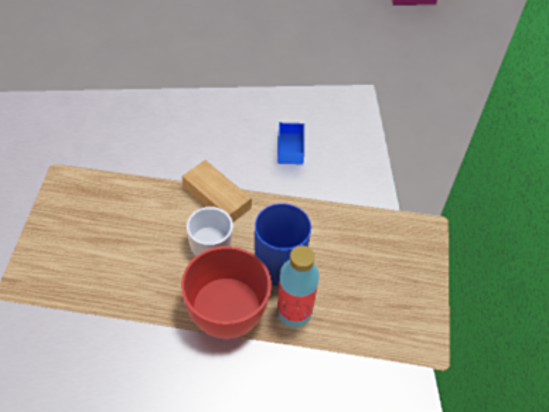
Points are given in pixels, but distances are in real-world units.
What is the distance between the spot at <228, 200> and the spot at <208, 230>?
5 centimetres
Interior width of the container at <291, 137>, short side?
4 centimetres
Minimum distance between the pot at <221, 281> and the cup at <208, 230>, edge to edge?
2 centimetres
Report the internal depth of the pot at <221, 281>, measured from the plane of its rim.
6 centimetres
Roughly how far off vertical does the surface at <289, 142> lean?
90°
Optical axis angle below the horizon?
53°
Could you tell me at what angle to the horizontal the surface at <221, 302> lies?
0°
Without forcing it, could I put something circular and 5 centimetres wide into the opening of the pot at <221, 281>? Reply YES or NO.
YES
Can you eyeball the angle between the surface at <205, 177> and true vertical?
90°
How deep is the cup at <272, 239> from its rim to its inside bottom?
10 centimetres
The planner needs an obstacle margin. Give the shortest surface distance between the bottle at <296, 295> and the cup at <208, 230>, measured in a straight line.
11 centimetres
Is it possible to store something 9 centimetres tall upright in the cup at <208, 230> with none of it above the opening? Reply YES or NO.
NO
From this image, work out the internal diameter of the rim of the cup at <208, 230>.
6 centimetres
